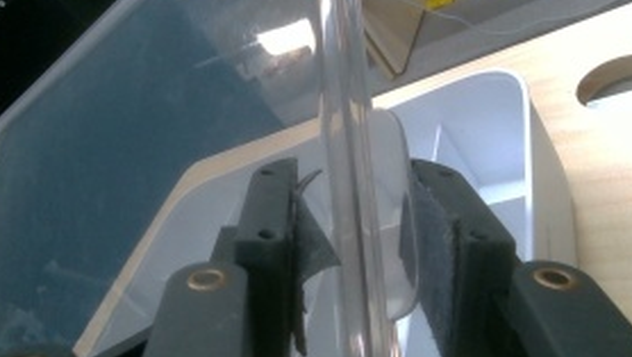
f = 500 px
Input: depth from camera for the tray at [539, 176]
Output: 22.2 centimetres
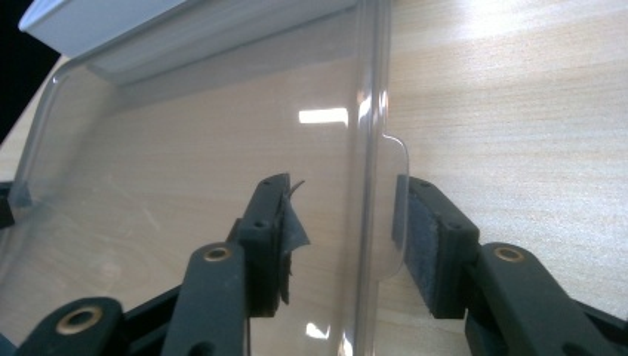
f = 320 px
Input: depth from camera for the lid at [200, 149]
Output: 20.0 centimetres
